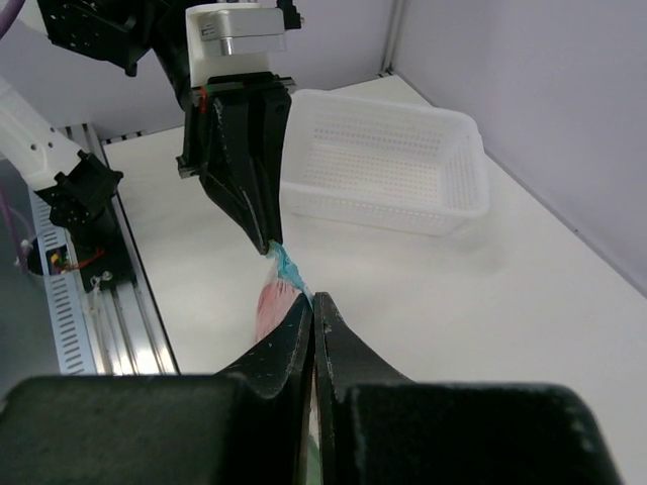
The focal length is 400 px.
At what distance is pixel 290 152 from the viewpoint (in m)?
0.707

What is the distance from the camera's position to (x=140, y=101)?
807 mm

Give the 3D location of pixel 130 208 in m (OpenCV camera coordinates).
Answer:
(-0.326, -0.063, 0.668)

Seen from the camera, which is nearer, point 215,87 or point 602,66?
point 215,87

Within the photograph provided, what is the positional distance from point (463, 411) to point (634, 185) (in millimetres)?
770

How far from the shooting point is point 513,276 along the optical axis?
25.62 inches

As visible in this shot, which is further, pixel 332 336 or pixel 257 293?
pixel 257 293

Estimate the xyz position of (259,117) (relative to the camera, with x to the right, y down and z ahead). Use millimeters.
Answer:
(-46, -93, 286)

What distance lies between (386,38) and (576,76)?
49.7cm

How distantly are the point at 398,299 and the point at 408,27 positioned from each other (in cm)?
69.4

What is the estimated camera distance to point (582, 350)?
1.903 ft

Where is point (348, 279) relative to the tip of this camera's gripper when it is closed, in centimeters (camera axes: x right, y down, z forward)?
(4.2, 3.2, 47.0)

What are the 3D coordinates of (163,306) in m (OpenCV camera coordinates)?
(-0.229, 0.087, 0.564)

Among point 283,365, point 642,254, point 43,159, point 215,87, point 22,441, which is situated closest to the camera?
point 22,441

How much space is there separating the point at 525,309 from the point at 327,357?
61.8cm

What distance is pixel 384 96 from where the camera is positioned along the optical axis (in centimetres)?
93.9

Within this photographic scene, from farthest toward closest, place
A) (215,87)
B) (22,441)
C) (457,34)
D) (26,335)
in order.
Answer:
(457,34) → (26,335) → (215,87) → (22,441)

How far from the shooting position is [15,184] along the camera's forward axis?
0.676 m

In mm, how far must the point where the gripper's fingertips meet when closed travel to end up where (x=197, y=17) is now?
182

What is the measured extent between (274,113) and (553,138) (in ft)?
2.078

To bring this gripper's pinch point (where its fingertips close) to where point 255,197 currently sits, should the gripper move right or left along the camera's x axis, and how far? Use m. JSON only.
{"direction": "left", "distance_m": 0.048}

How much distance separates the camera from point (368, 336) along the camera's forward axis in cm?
56.4

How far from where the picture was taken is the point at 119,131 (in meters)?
0.833

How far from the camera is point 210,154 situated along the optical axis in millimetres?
300

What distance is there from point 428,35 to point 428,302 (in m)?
0.637

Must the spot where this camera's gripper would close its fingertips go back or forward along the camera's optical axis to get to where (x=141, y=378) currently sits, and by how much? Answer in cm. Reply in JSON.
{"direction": "back", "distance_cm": 11.5}

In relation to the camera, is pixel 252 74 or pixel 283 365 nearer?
pixel 283 365
